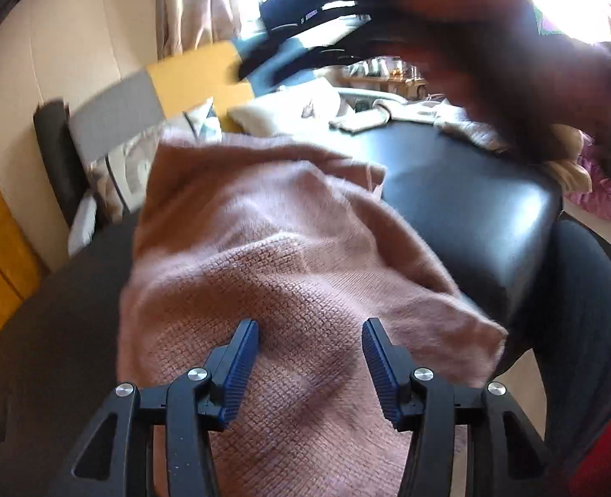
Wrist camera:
Of the black padded bench at pixel column 472, row 196 and point column 191, row 351, the one with the larger depth is the black padded bench at pixel column 472, row 196.
Between point column 494, row 206 and point column 188, row 336, the one more in the foreground is point column 188, row 336.
Judging by eye, point column 109, row 282 is 28.2 centimetres from the camera.
In the real scene, the black padded bench at pixel column 472, row 196 and point column 191, row 351 are separated by 35.4 centimetres, point to point.
In camera coordinates, point column 112, row 251 has a depth of 34.1 centimetres.
The estimated depth of point column 265, row 397 from the camera is 10.4 centimetres.
The distance from the camera to point column 370, row 301 comes out to 15.6 centimetres.
A straight line from point column 370, row 301 to point column 188, row 336 would be 10.9 centimetres long.
